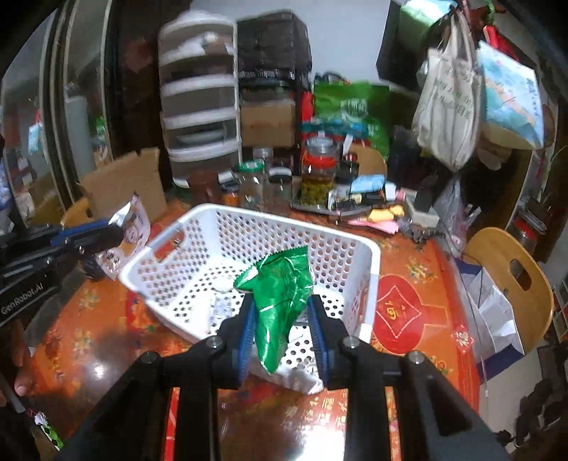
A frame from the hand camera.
Quick one: depth of the spot at (246,384), in centimetres? Round it. That's 24 cm.
Compared with the green foil packet at (280,287), is the spot at (370,304) farther from the camera? (Y/N) Y.
From the camera, how far is the white perforated basket at (369,280), in centimetres? Round it. Maybe 23 cm.
Need the camera-distance difference: the spot at (458,231) minus the spot at (134,350). (Unit: centimetres) Round it. The gap is 33 cm.
